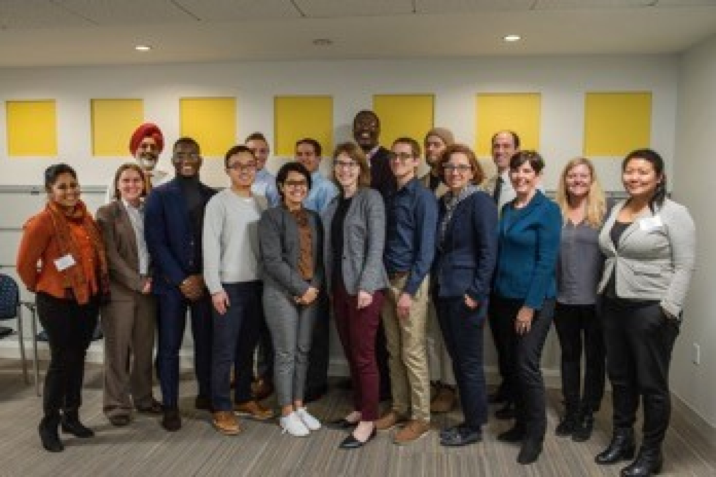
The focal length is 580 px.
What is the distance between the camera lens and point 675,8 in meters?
3.09

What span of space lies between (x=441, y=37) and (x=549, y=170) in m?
1.33

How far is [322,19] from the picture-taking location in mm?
3391

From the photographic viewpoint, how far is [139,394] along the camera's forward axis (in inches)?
143

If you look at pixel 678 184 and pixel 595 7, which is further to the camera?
pixel 678 184

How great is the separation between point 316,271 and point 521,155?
1.26 meters

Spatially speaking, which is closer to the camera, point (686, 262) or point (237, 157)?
point (686, 262)

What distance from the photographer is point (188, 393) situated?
4.08 m

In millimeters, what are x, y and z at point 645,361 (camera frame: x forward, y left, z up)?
(2785, -1372, -585)

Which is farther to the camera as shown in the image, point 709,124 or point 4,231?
point 4,231

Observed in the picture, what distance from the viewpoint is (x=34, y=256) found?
3008 mm

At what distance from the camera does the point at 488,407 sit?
365 cm

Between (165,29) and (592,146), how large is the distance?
10.1ft

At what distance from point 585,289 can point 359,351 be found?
1243 millimetres

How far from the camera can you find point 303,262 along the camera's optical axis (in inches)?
126

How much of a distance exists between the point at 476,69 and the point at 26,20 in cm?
299

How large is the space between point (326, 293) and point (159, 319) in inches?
38.9

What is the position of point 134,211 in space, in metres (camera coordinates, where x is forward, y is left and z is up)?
(3.41, 1.30, 0.16)

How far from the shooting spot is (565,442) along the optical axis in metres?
3.25

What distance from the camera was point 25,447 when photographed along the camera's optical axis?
3176 millimetres

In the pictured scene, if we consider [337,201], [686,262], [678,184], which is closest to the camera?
[686,262]

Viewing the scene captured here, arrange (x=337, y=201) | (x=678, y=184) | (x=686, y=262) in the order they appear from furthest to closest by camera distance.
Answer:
(x=678, y=184) > (x=337, y=201) > (x=686, y=262)

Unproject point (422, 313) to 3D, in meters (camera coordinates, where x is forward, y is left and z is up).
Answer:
(3.18, -0.35, -0.41)
